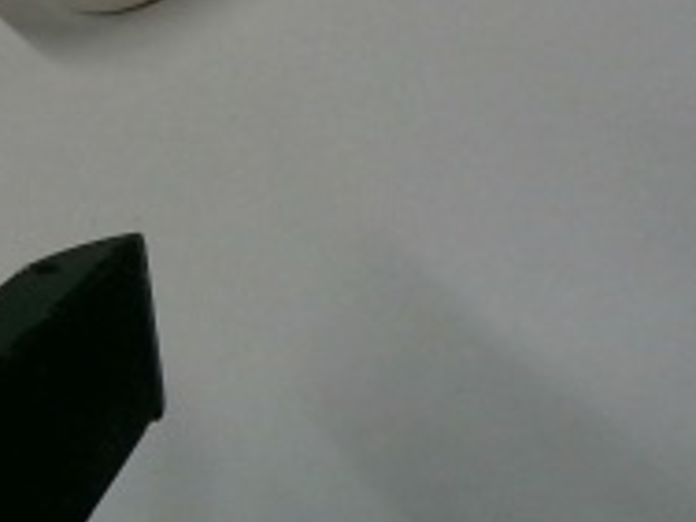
Q1. I'm trying to tell which is farther from the camera, the surface at 49,20 or the surface at 472,360.
A1. The surface at 49,20

Q2. I'm trying to tell which is farther from the camera, the surface at 64,323 or the surface at 627,501.
A2. The surface at 627,501

Q3. I'm trying to tell which is farther from the camera, the surface at 527,449 or the surface at 231,383.
A3. The surface at 231,383

Q4. Less than 0.18 m from the camera: is that where the surface at 246,416 is?
A4. Yes

Q5. Please determine how far apart the surface at 527,449 and the surface at 627,501 are.
A5. 0.015 m

